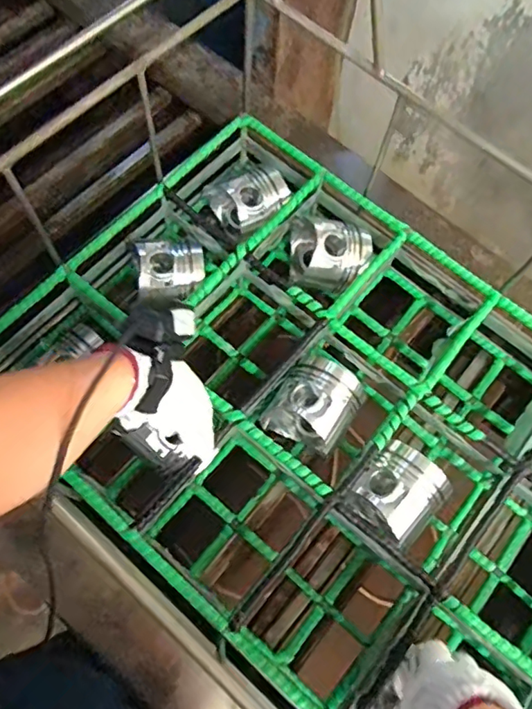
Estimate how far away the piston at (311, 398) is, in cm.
61.0
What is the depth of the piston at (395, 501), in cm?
58.8
